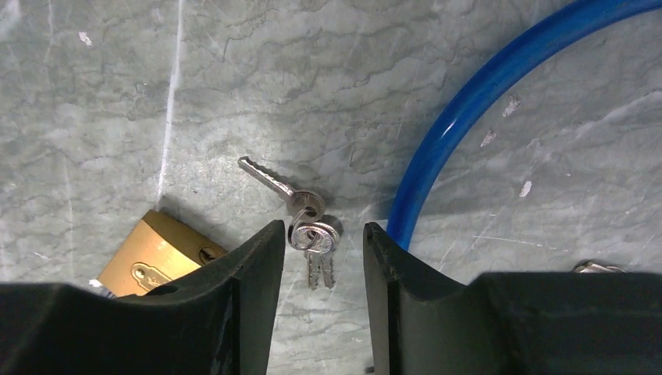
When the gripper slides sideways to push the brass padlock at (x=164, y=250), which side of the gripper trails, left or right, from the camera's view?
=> right
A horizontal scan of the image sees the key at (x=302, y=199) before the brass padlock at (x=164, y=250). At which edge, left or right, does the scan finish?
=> left
